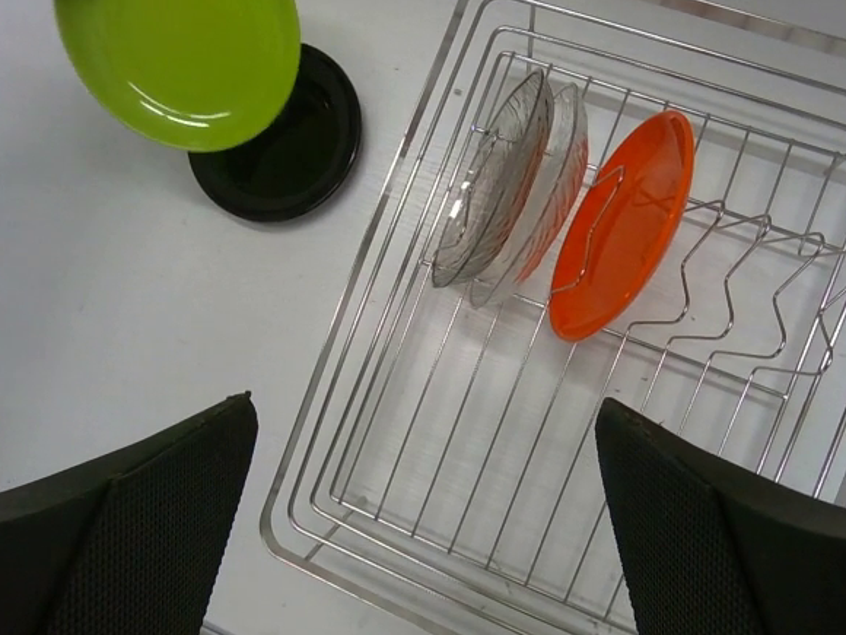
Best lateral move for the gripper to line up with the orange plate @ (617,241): right.
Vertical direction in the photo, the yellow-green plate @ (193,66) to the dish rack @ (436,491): down.
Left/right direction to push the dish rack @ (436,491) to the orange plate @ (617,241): right.
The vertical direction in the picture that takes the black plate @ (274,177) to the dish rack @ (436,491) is down.
